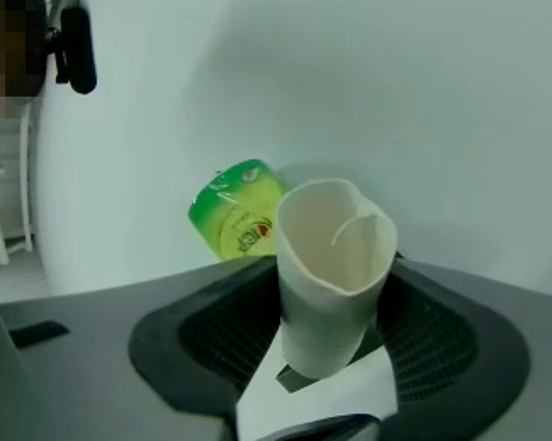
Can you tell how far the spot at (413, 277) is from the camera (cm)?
8.6 cm.
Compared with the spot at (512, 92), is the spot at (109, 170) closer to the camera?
No.
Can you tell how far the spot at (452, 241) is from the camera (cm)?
20.1 cm.
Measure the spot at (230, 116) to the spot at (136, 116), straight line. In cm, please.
24.1 cm.
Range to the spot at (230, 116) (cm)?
29.4 cm.
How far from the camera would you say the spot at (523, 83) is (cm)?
12.2 cm.
